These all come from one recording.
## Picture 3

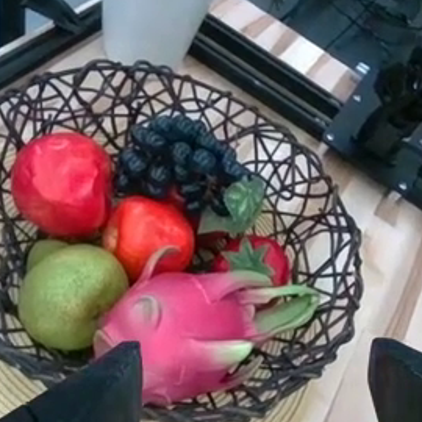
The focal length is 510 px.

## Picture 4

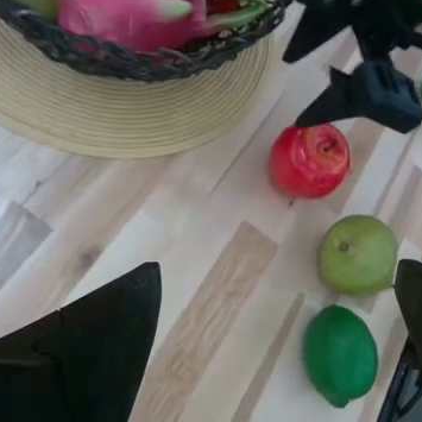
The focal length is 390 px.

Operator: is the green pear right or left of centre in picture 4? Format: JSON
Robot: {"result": "right"}
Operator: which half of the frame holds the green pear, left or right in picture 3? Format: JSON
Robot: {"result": "left"}
